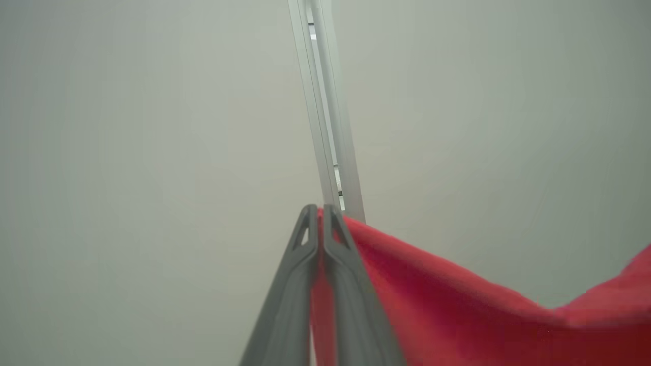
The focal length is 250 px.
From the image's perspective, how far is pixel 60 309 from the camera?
357mm

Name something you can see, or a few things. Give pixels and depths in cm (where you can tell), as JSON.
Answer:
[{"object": "metal post", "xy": [326, 101], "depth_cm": 42.2}, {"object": "garment", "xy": [457, 315]}]

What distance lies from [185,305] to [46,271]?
20.7cm

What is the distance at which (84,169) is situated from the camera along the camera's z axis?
352 millimetres

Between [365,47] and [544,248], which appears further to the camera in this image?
[544,248]

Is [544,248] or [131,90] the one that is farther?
[544,248]

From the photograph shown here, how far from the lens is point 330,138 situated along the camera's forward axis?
1.425ft

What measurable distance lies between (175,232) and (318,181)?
0.244 meters

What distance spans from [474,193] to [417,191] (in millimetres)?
136

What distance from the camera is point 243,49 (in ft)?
1.242

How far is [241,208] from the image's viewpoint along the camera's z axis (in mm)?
415

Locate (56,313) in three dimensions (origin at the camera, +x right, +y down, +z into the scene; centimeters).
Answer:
(-41.0, 18.4, 35.6)

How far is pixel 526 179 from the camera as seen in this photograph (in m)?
0.548

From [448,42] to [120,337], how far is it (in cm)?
76.9

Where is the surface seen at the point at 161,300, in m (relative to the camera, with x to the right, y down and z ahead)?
(-0.261, 0.172, 0.392)

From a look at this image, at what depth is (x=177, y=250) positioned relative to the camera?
395 mm

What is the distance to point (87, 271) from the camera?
365mm

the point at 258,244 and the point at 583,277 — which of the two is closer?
the point at 258,244
